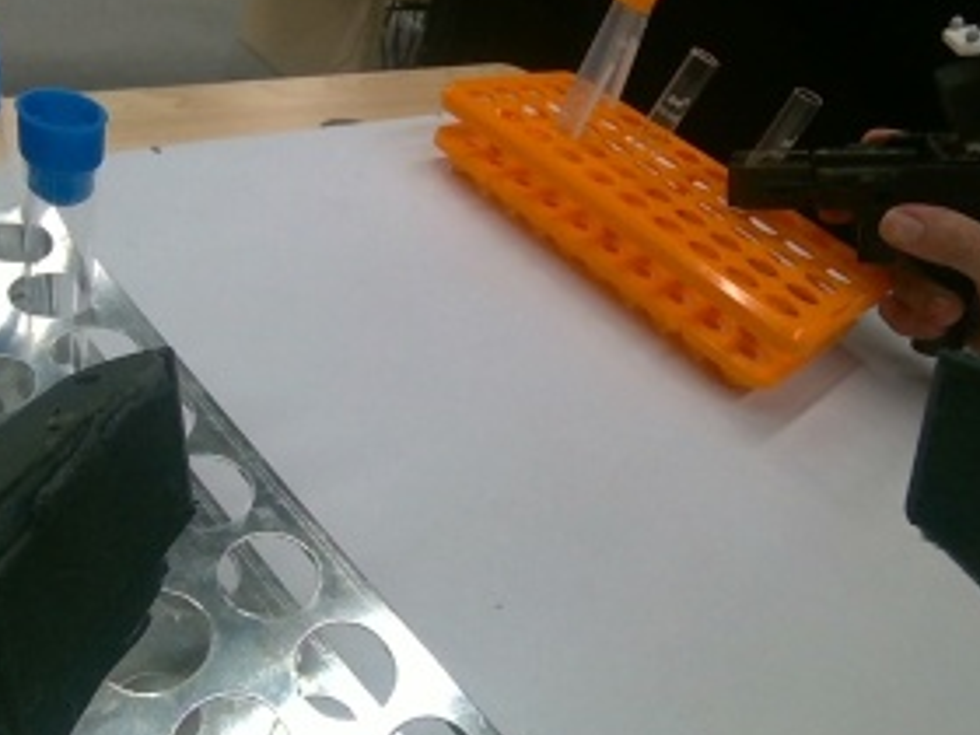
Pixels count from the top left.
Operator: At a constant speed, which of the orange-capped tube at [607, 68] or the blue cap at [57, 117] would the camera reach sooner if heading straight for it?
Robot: the blue cap
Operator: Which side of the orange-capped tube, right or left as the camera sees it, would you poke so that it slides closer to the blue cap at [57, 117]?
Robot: right
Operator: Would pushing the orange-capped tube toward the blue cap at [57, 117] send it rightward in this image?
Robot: no
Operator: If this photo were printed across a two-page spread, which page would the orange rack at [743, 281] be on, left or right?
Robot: right
